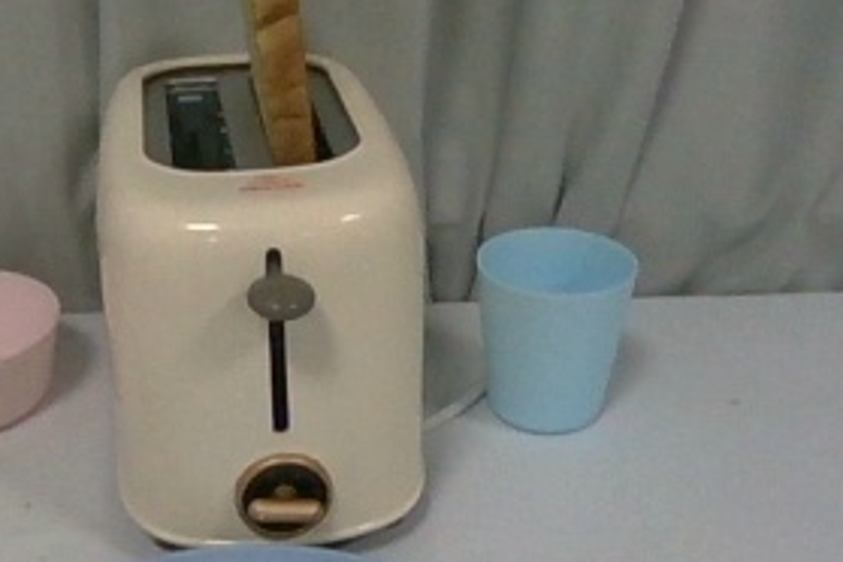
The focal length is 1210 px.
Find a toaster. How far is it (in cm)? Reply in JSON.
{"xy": [261, 282], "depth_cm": 43.3}
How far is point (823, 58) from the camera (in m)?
0.62
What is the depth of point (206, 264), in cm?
44.1
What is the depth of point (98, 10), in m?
0.60
